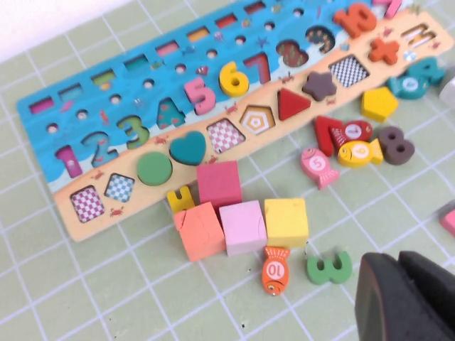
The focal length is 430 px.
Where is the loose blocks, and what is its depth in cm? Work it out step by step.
Pixel: (286, 222)
Endpoints: (286, 198), (286, 247)
Size in pixels = 247 − 198 = 49 px
Actual size ≈ 4.4 cm
Depth = focal length × actual size / size in pixels = 430 × 4.4 / 49 = 38.6 cm
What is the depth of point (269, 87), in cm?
48.9
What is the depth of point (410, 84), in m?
0.480
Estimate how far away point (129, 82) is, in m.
0.498
